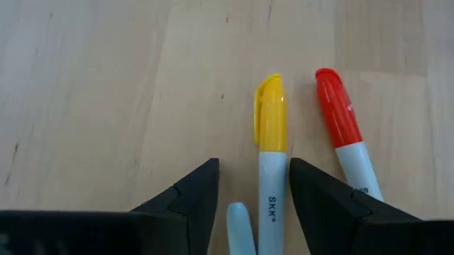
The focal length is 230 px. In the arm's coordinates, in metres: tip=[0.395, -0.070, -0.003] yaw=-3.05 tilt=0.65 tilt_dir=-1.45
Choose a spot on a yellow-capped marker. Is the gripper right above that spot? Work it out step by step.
Yellow-capped marker: at (270, 134)
Spot straight below the gripper: (250, 169)
Offset right in the picture ≈ 0.008 m
Offset up in the picture ≈ 0.014 m
Picture right, in the arm's axes = (cos(yaw), sin(yaw)) = (cos(-3.05), sin(-3.05)) = (-0.996, -0.091)
Picture up, in the arm's axes = (-sin(yaw), cos(yaw)) = (0.091, -0.996)
Move = offset right * picture right + offset up * picture up = 0.008 * (-0.996, -0.091) + 0.014 * (0.091, -0.996) = (-0.007, -0.015) m
Target = tip + move = (0.395, -0.070) + (-0.007, -0.015) = (0.388, -0.085) m
Length of the move = sqrt((-0.007)^2 + (-0.015)^2) = 0.017 m
Lined up (within 0.02 m)? 0.017 < 0.02, so yes
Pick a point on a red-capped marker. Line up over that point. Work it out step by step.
Red-capped marker: at (340, 121)
Spot straight below the gripper: (250, 169)
Offset right in the picture ≈ 0.040 m
Offset up in the picture ≈ 0.019 m
Picture right, in the arm's axes = (cos(yaw), sin(yaw)) = (cos(-3.05), sin(-3.05)) = (-0.996, -0.091)
Picture up, in the arm's axes = (-sin(yaw), cos(yaw)) = (0.091, -0.996)
Move = offset right * picture right + offset up * picture up = 0.040 * (-0.996, -0.091) + 0.019 * (0.091, -0.996) = (-0.038, -0.023) m
Target = tip + move = (0.395, -0.070) + (-0.038, -0.023) = (0.357, -0.093) m
Length of the move = sqrt((-0.038)^2 + (-0.023)^2) = 0.044 m
Already lined up (within 0.02 m)? 0.044 >= 0.02, so no
